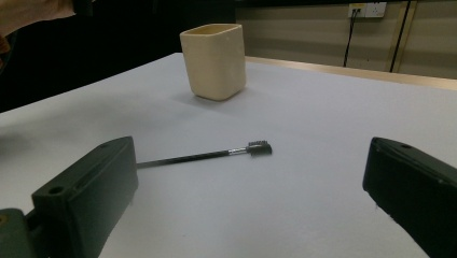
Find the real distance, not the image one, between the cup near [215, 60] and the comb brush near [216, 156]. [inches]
~6.2 inches

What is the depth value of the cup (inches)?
~14.0 inches

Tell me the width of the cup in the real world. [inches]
~4.0 inches

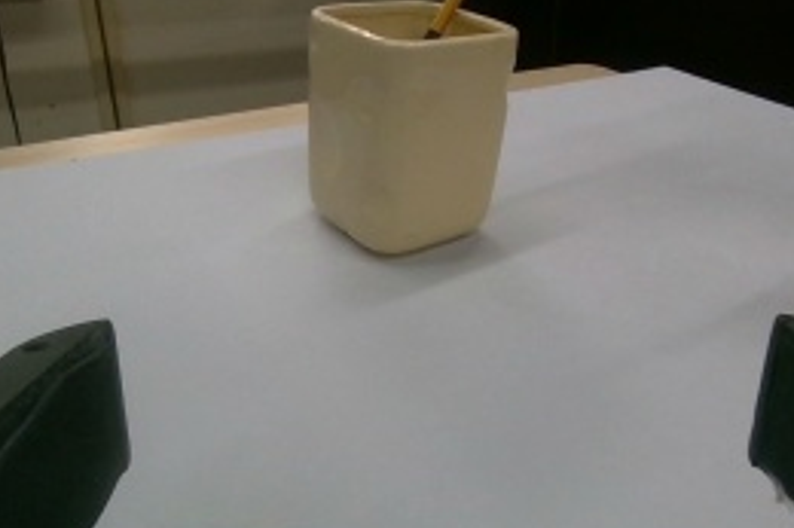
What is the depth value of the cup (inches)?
~11.8 inches

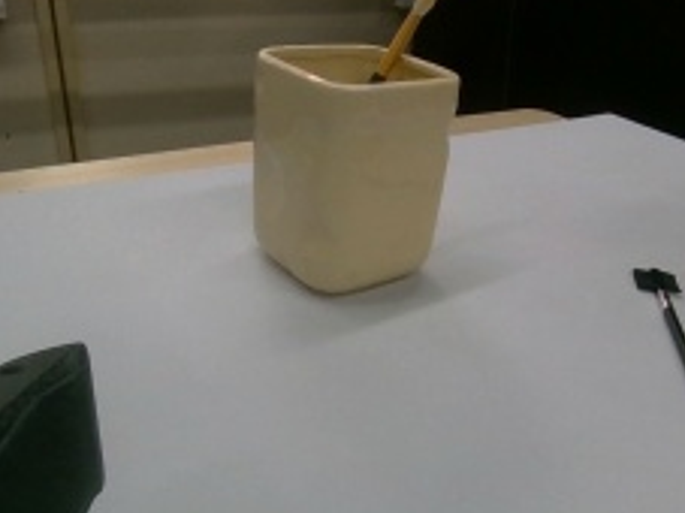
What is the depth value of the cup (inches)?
~11.8 inches

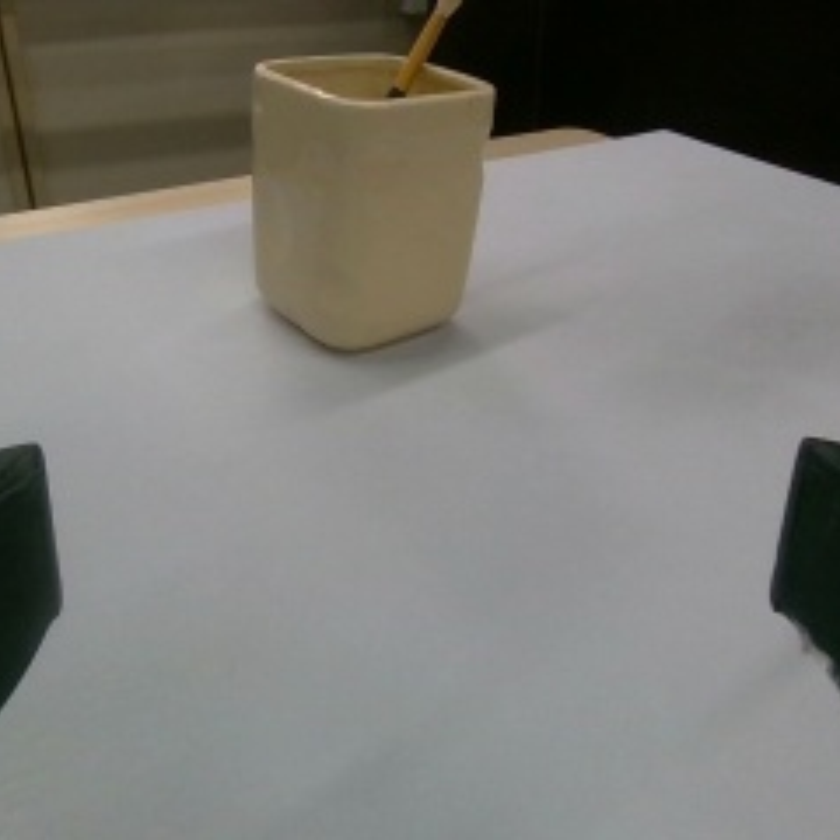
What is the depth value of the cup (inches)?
~11.6 inches

